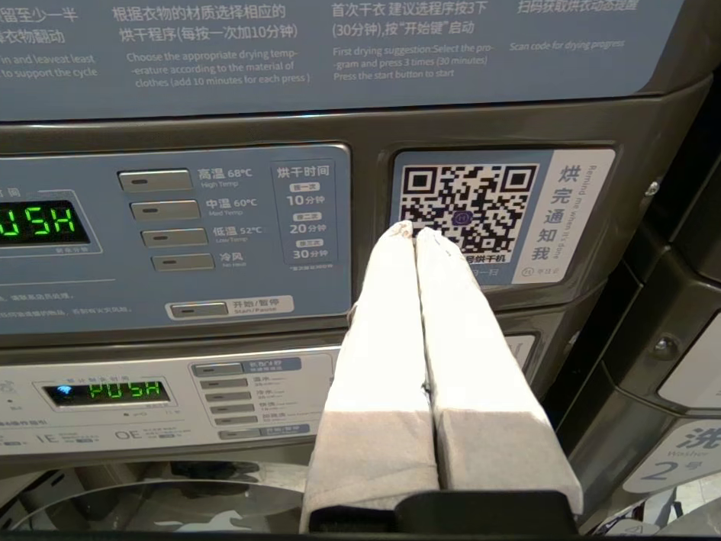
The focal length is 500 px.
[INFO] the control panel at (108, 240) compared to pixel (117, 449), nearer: control panel at (108, 240)
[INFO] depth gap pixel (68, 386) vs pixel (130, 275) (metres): 0.060
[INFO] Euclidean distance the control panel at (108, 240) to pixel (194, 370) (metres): 0.103
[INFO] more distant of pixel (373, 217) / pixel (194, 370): pixel (194, 370)
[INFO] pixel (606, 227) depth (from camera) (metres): 0.253
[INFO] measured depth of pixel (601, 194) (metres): 0.234
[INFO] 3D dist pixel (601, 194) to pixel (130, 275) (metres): 0.224
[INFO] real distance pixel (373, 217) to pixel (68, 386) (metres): 0.211
